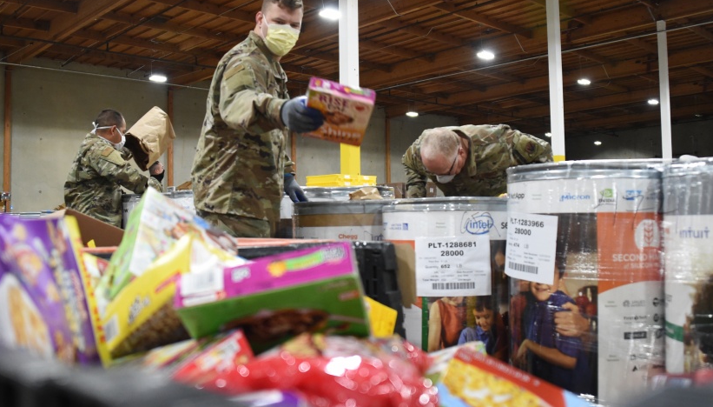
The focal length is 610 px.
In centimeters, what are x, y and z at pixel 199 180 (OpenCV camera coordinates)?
(-69, -10, 267)

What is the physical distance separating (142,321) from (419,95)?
15145 millimetres

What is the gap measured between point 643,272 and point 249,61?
1.71 metres

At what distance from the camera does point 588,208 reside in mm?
1310

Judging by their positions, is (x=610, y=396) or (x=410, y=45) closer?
(x=610, y=396)

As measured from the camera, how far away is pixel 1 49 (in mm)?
11031

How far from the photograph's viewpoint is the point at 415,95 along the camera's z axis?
15.5 m

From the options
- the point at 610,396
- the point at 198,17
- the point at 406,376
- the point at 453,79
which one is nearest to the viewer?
the point at 406,376

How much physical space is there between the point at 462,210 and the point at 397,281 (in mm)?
270

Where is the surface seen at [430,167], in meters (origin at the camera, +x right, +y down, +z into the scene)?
(0.37, -0.18, 3.09)

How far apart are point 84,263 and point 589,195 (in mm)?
1004

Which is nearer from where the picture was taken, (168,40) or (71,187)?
(71,187)

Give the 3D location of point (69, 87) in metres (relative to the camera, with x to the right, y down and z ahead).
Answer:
(-5.61, -2.26, 11.80)

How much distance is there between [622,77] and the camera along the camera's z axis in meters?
14.1

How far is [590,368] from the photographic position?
4.27ft

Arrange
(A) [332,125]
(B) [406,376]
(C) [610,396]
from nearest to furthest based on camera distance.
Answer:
(B) [406,376], (C) [610,396], (A) [332,125]

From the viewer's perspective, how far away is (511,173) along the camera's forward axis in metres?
1.50

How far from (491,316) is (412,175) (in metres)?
2.35

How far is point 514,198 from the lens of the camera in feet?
4.83

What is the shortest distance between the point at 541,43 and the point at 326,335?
11.4m

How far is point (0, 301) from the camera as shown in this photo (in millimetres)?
675

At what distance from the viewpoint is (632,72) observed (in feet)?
43.4
